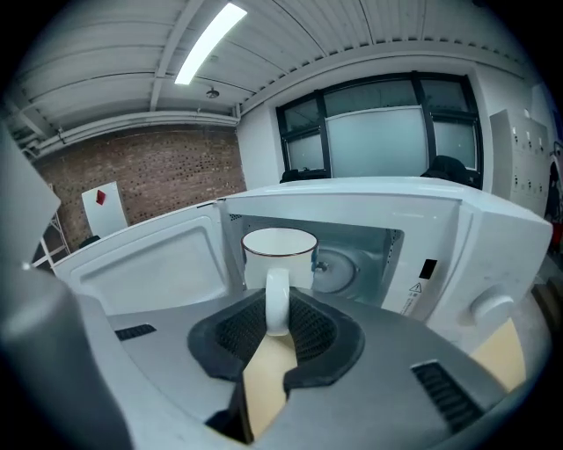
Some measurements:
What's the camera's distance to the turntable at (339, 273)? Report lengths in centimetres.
30.5 cm
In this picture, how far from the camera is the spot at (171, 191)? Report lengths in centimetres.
213.0 cm
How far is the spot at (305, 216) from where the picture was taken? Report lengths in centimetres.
15.4 cm
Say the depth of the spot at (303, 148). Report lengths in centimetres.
254.7 cm
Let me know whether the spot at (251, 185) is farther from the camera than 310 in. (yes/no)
No
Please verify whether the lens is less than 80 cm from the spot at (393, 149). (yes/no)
No
